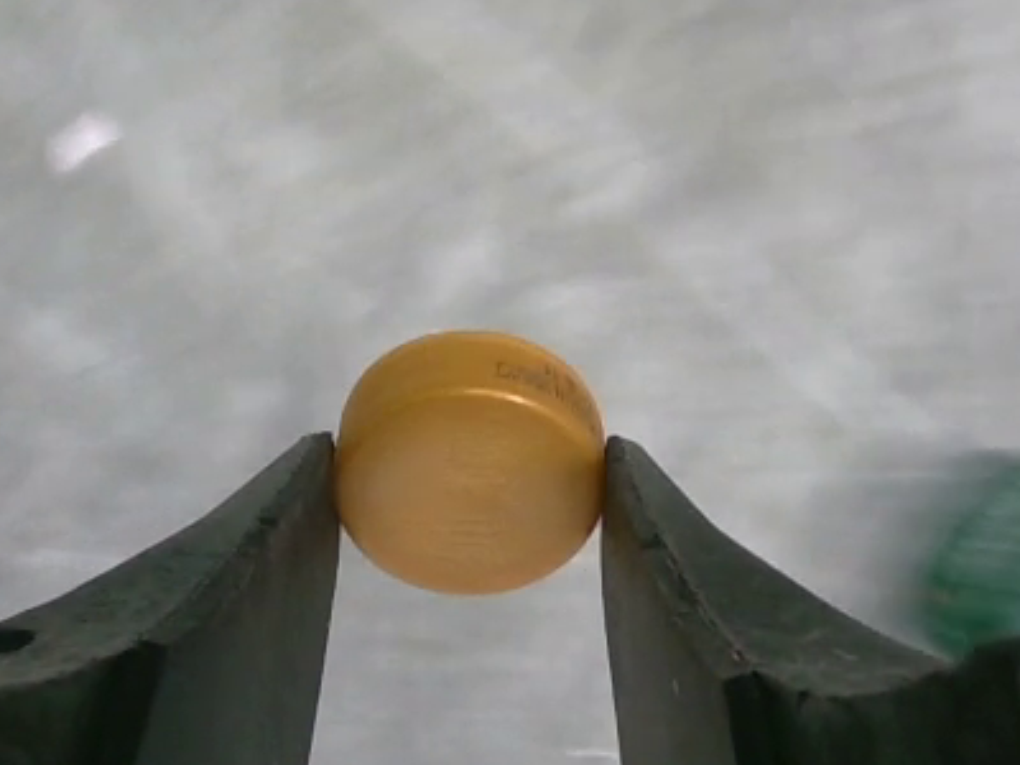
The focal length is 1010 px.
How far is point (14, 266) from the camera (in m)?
0.247
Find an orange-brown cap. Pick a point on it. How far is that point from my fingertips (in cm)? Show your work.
Where the fingertips would meet: at (467, 463), depth ≈ 14.9 cm
Orange-brown cap: at (470, 434), depth ≈ 13.4 cm
Ahead = object depth - fingertip depth = 13.4 - 14.9 = -1.5 cm
Right of the fingertips ≈ 0.1 cm
Down from the fingertips ≈ -0.6 cm
Total distance = sqrt(ahead^2 + right^2 + down^2) = sqrt((-1.5)^2 + 0.1^2 + (-0.6)^2) = 1.6 cm
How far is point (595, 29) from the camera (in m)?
0.261
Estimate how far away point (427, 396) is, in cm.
13.2
